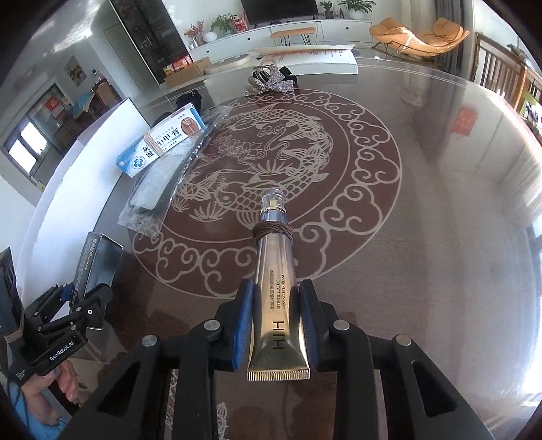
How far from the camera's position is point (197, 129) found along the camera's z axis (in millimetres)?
262

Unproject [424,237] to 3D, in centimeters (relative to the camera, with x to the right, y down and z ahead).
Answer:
(12.4, 0.4, 14.0)

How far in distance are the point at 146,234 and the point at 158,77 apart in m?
3.631

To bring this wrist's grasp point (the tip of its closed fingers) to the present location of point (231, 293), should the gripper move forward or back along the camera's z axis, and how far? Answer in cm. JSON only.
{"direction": "forward", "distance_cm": 3.0}

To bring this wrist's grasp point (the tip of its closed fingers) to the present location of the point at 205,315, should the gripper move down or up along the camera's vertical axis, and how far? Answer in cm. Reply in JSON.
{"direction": "down", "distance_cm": 3.2}

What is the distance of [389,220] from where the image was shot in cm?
15.5

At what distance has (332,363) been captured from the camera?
0.063m

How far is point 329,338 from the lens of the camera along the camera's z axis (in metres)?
0.072

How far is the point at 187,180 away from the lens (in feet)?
0.777

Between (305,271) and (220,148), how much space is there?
0.193 meters

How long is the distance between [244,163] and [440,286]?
0.227 metres

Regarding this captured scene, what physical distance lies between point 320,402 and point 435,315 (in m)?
0.104

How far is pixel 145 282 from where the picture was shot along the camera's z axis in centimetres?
18.5

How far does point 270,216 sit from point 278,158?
0.305 feet

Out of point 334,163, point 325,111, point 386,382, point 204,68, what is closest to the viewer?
point 386,382

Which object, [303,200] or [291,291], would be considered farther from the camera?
[303,200]

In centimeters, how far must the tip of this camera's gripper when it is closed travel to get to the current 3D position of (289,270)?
1.7

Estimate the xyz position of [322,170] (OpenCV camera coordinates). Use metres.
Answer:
(0.047, -0.060, 0.193)

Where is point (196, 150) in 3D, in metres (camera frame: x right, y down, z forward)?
(-0.100, -0.105, 0.241)

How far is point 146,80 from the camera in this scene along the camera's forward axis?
276.3 cm

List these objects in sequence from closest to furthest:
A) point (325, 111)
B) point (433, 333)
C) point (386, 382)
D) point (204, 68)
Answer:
1. point (386, 382)
2. point (433, 333)
3. point (325, 111)
4. point (204, 68)

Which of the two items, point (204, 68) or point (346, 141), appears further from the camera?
point (204, 68)

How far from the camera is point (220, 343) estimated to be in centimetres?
6.9

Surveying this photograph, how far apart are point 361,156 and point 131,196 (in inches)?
11.73

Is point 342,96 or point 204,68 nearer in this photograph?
point 342,96

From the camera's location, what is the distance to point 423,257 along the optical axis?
0.134m

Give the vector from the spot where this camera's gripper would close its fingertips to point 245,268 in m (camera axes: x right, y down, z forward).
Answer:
(-0.025, -0.007, 0.038)
